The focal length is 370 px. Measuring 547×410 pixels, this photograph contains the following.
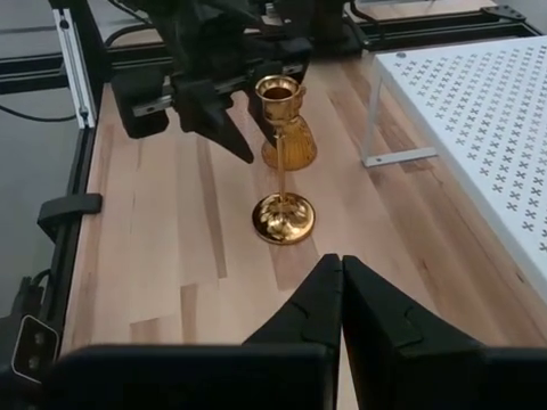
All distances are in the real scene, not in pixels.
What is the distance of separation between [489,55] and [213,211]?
317mm

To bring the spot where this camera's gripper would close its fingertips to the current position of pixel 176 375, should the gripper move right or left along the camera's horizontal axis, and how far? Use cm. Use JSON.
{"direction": "left", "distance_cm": 2.9}

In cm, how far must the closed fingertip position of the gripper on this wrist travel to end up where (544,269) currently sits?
14.9

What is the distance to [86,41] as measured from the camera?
1.753ft

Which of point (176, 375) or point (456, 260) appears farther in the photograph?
point (456, 260)

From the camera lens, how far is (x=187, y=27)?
31.9cm

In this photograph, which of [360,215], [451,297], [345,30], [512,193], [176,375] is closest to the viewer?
[176,375]

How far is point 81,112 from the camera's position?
51.4cm

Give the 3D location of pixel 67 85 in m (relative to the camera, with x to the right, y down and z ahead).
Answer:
(-0.307, -0.179, 0.582)

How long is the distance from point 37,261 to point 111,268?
82mm

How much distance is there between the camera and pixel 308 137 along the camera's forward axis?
0.45 m

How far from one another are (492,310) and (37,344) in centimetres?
37.2

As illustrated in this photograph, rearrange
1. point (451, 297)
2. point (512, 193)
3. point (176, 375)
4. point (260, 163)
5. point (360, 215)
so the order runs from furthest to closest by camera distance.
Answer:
point (260, 163) > point (360, 215) > point (451, 297) > point (512, 193) > point (176, 375)

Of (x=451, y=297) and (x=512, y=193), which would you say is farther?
(x=451, y=297)

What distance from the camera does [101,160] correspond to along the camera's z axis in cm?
47.1

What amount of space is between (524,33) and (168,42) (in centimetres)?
64.4

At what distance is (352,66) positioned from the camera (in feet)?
1.94

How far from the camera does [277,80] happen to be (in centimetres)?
29.5

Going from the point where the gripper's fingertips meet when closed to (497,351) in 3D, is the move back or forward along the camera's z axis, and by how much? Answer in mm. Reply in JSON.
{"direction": "back", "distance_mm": 75}

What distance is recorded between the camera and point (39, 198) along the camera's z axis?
17.75 inches

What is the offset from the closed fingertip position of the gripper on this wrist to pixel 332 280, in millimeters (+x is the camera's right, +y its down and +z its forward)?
(-7, -2, -25)

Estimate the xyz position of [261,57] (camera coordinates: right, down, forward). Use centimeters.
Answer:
(-1.0, -13.6, 34.3)

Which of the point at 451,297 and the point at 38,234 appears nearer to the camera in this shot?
the point at 451,297

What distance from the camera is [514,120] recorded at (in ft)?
0.89

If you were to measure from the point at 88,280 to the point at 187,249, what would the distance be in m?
0.09

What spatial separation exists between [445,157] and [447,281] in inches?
5.43

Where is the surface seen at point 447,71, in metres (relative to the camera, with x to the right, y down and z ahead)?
(0.156, -0.120, 0.319)
